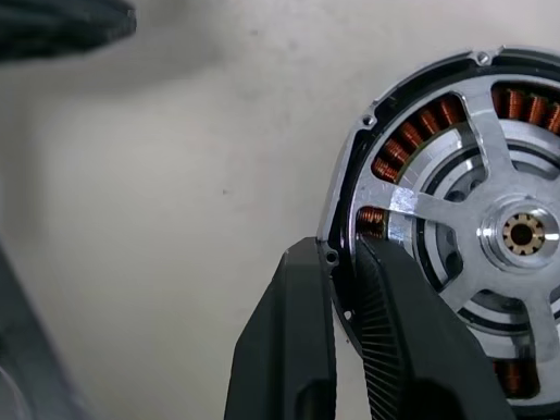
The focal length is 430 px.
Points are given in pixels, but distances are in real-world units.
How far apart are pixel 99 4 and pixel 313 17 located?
2.96 inches

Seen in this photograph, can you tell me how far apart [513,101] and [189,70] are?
111 mm

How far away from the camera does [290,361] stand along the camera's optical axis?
0.059m

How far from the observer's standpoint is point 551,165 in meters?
0.095

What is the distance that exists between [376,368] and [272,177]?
0.293 feet

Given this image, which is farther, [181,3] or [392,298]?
[181,3]

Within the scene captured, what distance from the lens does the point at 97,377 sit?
0.146 m

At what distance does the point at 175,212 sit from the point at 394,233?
83 millimetres

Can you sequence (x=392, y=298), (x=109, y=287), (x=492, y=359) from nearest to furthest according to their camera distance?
(x=392, y=298) < (x=492, y=359) < (x=109, y=287)

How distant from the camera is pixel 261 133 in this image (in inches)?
6.06

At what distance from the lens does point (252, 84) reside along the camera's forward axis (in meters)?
0.157

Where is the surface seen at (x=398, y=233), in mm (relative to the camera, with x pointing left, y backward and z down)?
(-27, -98, 5)

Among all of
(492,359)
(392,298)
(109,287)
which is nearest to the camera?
(392,298)

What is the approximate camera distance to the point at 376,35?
15.6 centimetres

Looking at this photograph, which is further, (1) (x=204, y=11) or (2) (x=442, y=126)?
(1) (x=204, y=11)

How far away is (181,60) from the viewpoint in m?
0.161

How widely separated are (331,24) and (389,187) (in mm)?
90

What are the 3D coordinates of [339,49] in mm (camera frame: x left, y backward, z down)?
(-22, -157, -59)

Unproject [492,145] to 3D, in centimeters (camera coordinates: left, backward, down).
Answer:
(-4.7, -9.4, -1.4)

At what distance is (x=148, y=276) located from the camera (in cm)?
14.9

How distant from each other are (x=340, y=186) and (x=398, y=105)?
0.95 inches

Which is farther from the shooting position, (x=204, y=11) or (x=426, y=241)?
(x=204, y=11)

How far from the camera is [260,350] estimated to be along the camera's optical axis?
0.210 feet
